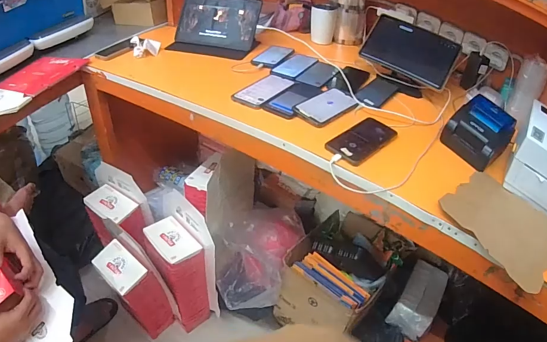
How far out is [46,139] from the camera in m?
2.116

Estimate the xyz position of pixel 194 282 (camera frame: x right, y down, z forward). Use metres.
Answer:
(-0.258, 0.363, 1.144)

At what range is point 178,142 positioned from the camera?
1561mm

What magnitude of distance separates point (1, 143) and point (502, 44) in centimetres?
215.1

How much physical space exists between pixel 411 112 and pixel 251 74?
423 millimetres

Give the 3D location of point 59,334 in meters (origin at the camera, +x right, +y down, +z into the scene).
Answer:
(-0.393, 0.288, 0.540)

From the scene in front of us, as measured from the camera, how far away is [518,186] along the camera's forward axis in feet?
2.167

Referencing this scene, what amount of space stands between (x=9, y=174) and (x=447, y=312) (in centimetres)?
207.7

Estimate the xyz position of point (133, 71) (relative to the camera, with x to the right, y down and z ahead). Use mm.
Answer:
(-384, -294, 963)

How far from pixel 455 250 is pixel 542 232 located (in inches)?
8.25

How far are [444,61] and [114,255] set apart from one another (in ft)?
3.704

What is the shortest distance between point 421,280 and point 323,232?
0.397 metres

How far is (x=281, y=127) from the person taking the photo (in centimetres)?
76.6

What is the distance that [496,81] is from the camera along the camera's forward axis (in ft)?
3.419

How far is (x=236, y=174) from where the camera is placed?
112.0cm

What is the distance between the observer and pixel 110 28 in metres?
1.451

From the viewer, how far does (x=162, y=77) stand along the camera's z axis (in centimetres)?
93.9

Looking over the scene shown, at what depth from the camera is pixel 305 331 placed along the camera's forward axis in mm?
1003
